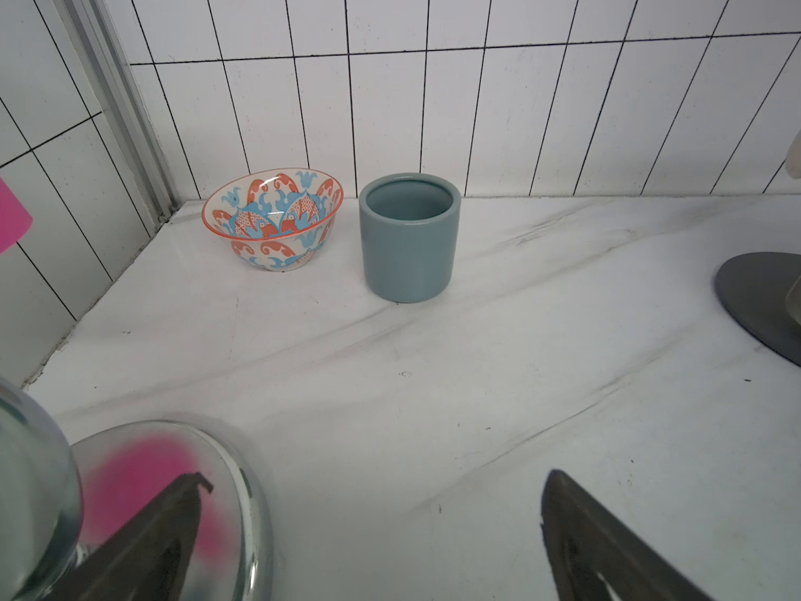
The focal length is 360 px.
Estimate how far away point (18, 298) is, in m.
0.306
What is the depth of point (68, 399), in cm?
23.4
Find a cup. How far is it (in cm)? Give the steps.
Pixel: (410, 205)
Endpoints: (409, 173), (409, 302)
Apparent span = 302 - 173 = 129 px
Actual span ≈ 9.5 cm
Distance = focal length · actual span / apparent span = 360 · 9.5 / 129 = 26.5 cm
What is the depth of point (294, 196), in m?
0.342
